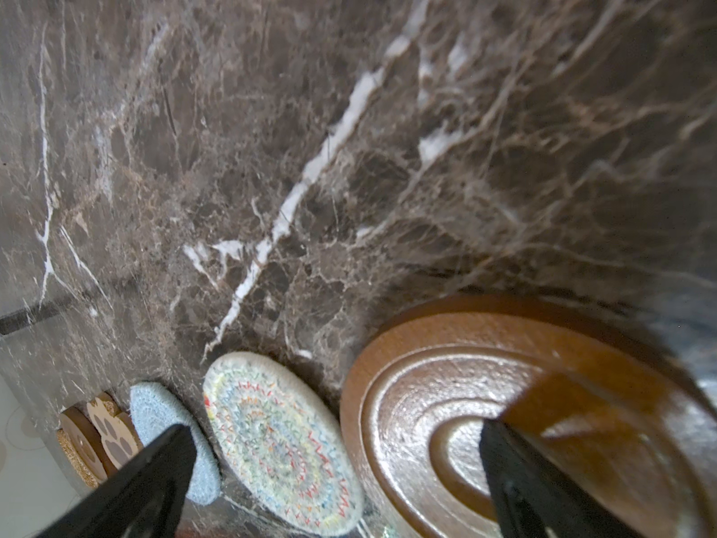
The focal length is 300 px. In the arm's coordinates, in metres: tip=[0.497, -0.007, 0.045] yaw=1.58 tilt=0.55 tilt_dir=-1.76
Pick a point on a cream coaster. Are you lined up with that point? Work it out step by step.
Cream coaster: at (276, 433)
Where the gripper would land: (362, 396)
Offset right in the picture ≈ -0.049 m
Offset up in the picture ≈ -0.048 m
Picture right, in the arm's axes = (cos(yaw), sin(yaw)) = (cos(1.58), sin(1.58)) = (-0.009, 1.000)
Picture up, in the arm's axes = (-sin(yaw), cos(yaw)) = (-1.000, -0.009)
Move = offset right × picture right + offset up × picture up = -0.049 × (-0.009, 1.000) + (-0.048) × (-1.000, -0.009) = (0.048, -0.049) m
Goal = tip + move = (0.497, -0.007) + (0.048, -0.049) = (0.545, -0.056) m
Length of the move = √(0.048² + (-0.049)²) = 0.069 m
Lined up (within 0.02 m)? 0.069 ≥ 0.02, so no
